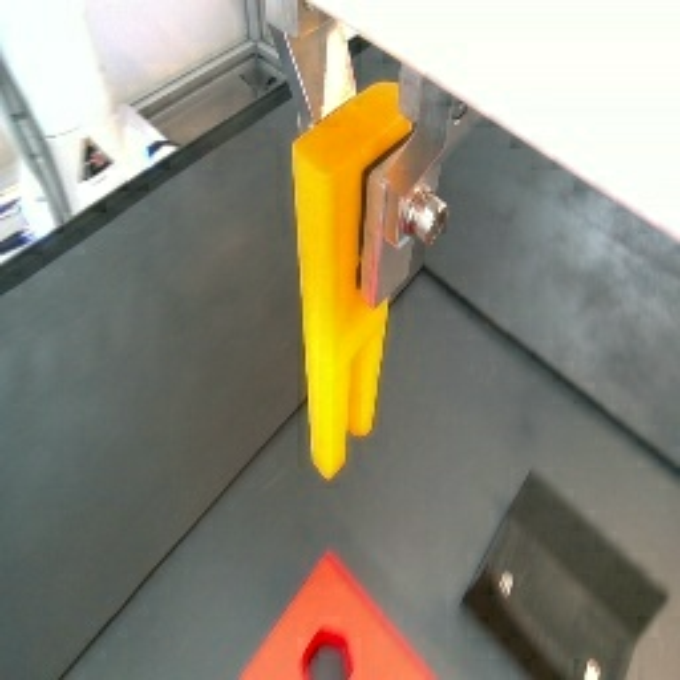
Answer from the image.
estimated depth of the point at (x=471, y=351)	19.1 inches
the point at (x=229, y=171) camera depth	15.6 inches
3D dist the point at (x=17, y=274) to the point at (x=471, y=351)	17.3 inches
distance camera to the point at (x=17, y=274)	12.4 inches
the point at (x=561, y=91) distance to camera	2.6 inches
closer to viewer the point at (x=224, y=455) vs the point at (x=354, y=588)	the point at (x=354, y=588)
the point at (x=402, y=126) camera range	5.0 inches
